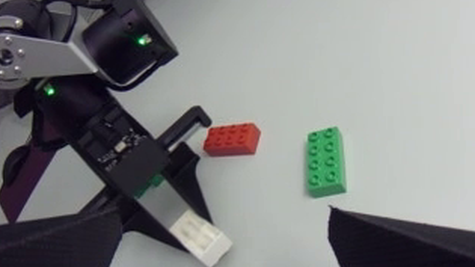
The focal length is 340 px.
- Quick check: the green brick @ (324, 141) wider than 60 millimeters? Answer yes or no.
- No.
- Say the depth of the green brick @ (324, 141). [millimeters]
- 317 millimeters or so.
